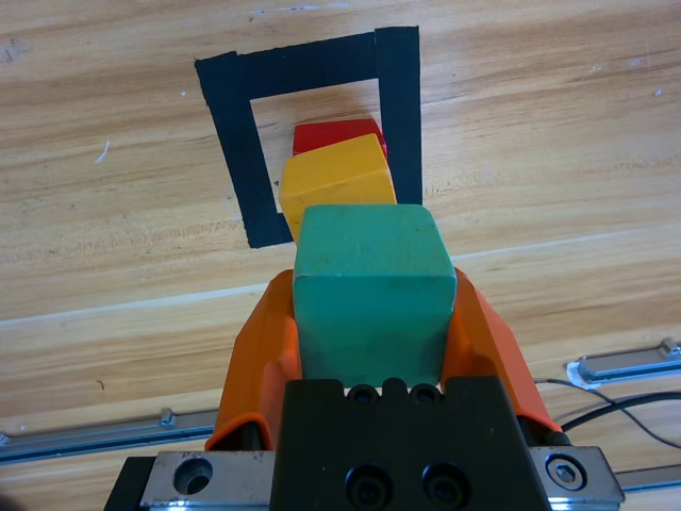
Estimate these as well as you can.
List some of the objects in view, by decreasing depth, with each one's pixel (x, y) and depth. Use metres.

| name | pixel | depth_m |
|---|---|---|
| metal rail | [665, 477] | 0.418 |
| metal rail | [170, 427] | 0.319 |
| metal rail | [665, 359] | 0.309 |
| red block | [306, 136] | 0.196 |
| black tape square | [229, 82] | 0.195 |
| yellow block | [355, 170] | 0.145 |

